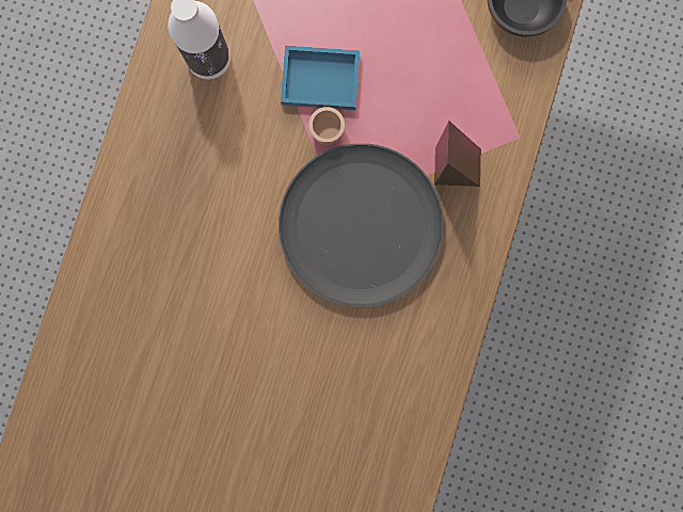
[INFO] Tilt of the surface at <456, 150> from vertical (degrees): 23
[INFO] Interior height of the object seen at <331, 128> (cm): 2.5
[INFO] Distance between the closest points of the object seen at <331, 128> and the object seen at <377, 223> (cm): 0.6
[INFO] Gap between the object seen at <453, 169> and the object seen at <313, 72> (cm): 11.8
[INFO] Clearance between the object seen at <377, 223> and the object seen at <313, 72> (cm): 4.9
